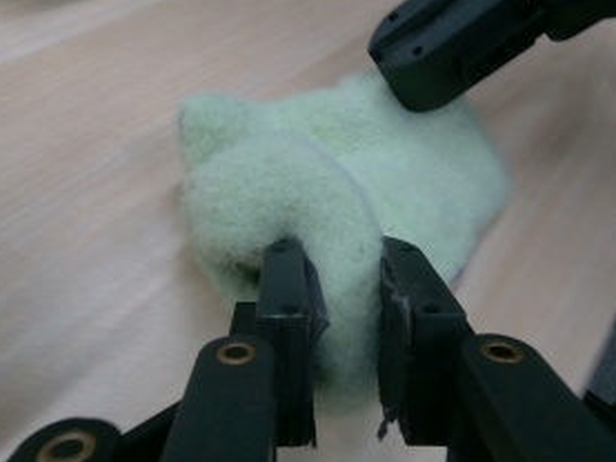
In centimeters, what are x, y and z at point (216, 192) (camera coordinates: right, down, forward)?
(-1.9, -0.8, 10.1)

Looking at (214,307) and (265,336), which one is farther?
(214,307)

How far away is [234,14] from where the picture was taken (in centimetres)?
18.4

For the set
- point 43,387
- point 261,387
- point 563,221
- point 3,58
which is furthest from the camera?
point 563,221

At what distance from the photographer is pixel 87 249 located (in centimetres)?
12.2

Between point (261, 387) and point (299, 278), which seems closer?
point (261, 387)

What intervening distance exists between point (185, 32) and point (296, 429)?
0.149 meters

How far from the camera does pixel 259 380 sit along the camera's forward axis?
62mm

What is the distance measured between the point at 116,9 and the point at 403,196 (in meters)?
0.122

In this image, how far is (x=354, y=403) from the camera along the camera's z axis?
10.0 cm

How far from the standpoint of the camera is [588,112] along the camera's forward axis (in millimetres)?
212

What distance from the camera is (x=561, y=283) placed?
0.159m

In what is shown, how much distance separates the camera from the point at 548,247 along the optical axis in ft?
0.541

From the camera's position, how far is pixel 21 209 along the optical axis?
12.2cm

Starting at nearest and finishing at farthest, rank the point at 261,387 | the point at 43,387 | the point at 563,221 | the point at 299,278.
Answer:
the point at 261,387 → the point at 299,278 → the point at 43,387 → the point at 563,221

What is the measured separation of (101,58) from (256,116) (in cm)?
6.0

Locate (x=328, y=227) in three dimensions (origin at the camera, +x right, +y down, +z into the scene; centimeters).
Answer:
(0.4, -0.1, 9.7)

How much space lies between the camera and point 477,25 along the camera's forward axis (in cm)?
12.7

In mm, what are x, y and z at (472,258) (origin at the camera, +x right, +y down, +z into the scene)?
(52, 9, 154)

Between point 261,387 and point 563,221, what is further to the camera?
point 563,221

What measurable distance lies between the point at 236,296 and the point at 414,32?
0.084m

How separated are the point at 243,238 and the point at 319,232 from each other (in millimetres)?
15

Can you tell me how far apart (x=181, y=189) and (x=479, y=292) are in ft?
0.309
